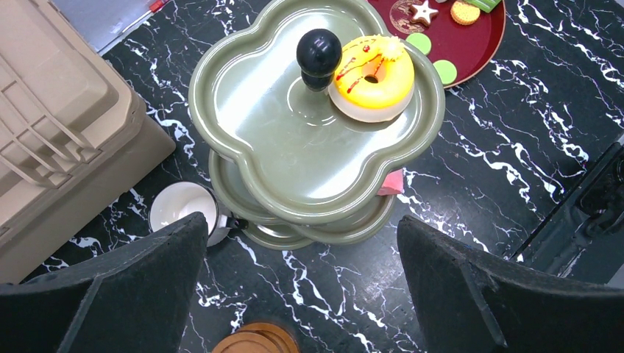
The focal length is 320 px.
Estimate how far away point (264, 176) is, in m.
0.25
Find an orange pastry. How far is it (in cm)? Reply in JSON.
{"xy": [464, 18], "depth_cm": 53.3}
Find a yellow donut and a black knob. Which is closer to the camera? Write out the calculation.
Yellow donut: at (373, 76), depth ≈ 24.2 cm
Black knob: at (319, 47), depth ≈ 19.0 cm
Comparison: 19.0 < 24.2
Closer: black knob
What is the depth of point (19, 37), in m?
0.31
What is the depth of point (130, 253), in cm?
9.4
